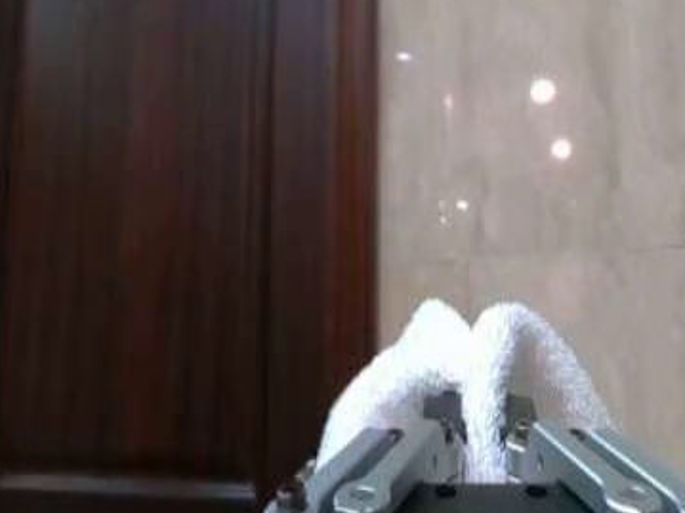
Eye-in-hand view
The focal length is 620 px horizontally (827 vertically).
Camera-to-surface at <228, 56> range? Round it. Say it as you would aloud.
eighty-six centimetres
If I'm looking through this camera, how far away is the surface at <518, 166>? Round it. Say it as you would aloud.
sixty centimetres
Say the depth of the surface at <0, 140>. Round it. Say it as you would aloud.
one hundred centimetres
